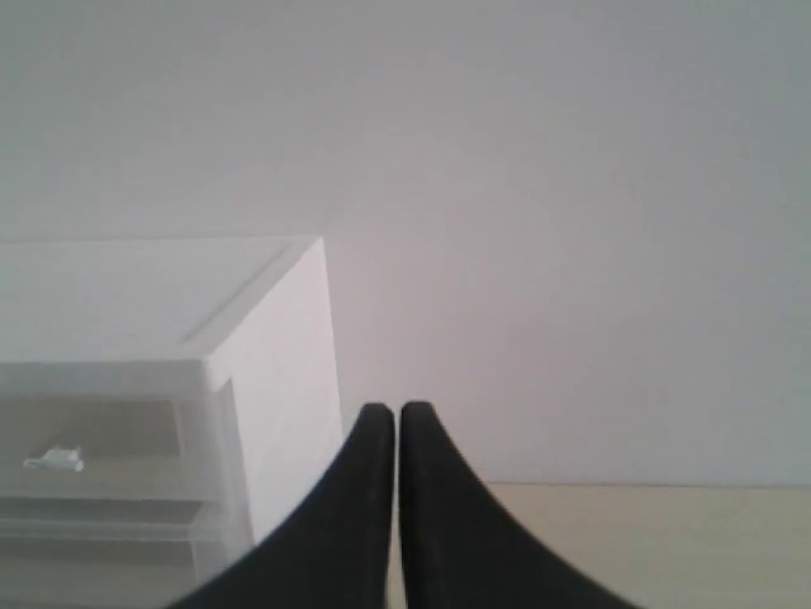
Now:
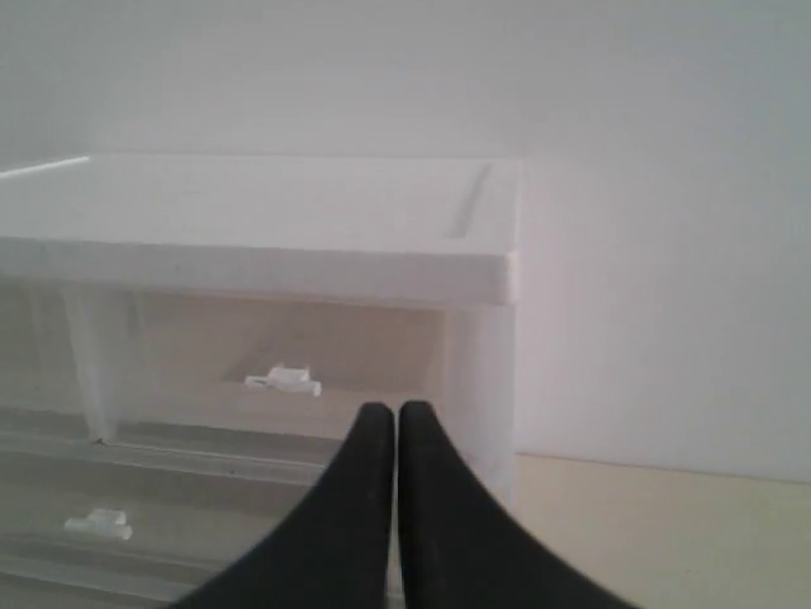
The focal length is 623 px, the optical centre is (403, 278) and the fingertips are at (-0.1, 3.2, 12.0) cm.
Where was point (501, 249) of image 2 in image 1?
[202, 353]
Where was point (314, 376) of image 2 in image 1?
[81, 454]
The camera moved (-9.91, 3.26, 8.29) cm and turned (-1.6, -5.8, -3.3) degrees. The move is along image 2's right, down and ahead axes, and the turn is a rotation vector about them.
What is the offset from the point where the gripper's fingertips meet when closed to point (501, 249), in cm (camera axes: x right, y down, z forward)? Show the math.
Match in image 1: (202, 353)
Lens distortion: small
Without the rotation = (202, 353) rotated by (1.6, 5.8, 3.3) degrees = (267, 324)
Parallax in x = 267 - 501 = -234 px
Pixels from centre = 267 - 403 = -136 px
Depth = (focal length · move right - pixels from centre · move ahead) / parallax = (623 · (-9.91) - (-136) · 8.29) / (-234) = (-6173.93 - (-1127.44)) / (-234) = -5046.49 / (-234) = 21.6 cm
Right of the camera = (x - centre x) · depth / focal length = (501 - 403) · 21.6 / 623 = 3.4 cm
Down from the camera = (y - centre y) · depth / focal length = (249 - 278) · 21.6 / 623 = -1.0 cm
From the fingertips = (right, down, depth) - fingertips = (3.4, -1.0, 21.6) - (-0.1, 3.2, 12.0) = (3.5, -4.2, 9.6) cm
Between the fingers? no
